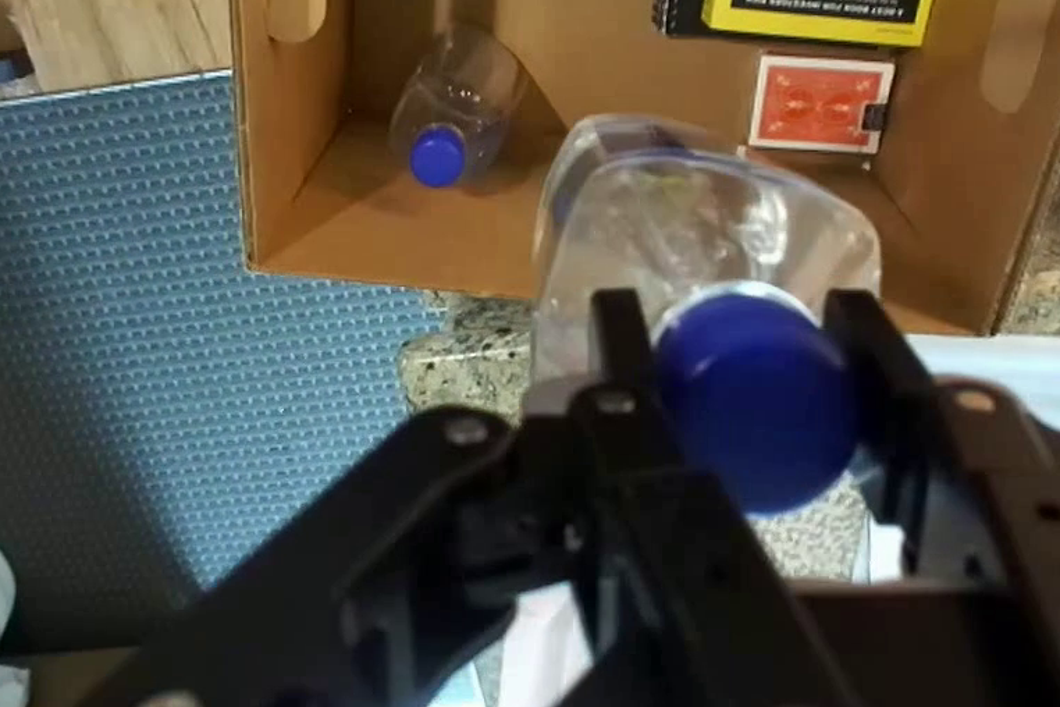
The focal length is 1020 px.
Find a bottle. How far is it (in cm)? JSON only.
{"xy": [468, 85], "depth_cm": 60.3}
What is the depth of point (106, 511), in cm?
200.3
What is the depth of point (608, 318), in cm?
15.7
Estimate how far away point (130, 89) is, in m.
1.616
